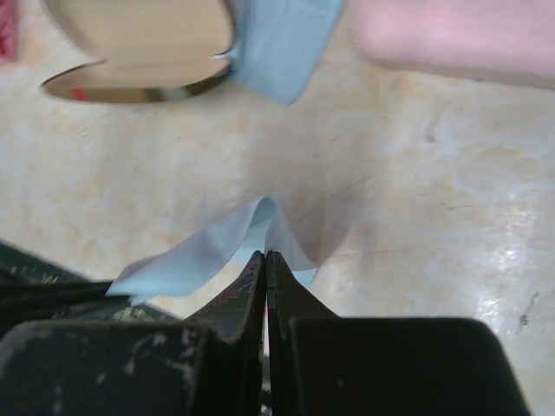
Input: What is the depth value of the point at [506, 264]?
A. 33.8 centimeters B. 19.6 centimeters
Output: B. 19.6 centimeters
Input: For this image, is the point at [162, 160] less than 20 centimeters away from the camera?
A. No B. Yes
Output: A. No
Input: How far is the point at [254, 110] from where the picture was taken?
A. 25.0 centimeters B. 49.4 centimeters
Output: A. 25.0 centimeters
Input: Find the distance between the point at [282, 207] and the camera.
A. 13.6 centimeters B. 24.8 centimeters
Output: B. 24.8 centimeters
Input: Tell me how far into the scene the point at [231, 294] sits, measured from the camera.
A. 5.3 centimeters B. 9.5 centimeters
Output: B. 9.5 centimeters
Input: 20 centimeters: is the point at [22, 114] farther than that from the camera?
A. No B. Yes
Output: B. Yes
